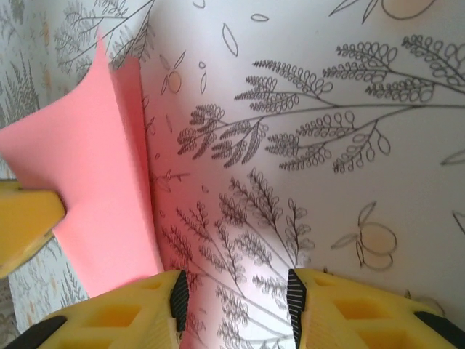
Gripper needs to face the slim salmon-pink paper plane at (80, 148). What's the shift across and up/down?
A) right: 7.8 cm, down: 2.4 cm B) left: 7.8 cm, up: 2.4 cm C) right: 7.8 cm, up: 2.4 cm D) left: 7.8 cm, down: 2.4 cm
B) left: 7.8 cm, up: 2.4 cm
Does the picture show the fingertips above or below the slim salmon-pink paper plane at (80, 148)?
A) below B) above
A) below
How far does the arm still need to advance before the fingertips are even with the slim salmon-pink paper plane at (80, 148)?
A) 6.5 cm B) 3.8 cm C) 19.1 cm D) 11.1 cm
A) 6.5 cm
